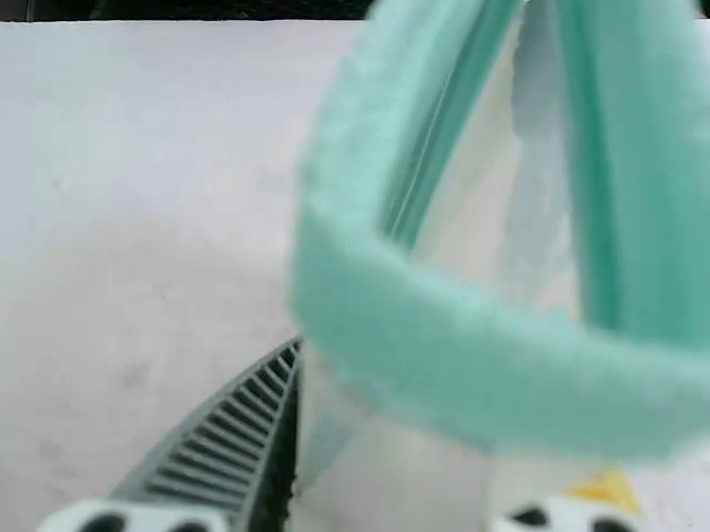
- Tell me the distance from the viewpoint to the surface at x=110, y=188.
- ~0.295 m
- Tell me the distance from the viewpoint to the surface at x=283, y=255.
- ~0.283 m
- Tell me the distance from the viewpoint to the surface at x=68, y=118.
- ~0.323 m
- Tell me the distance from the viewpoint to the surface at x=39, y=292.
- ~0.255 m
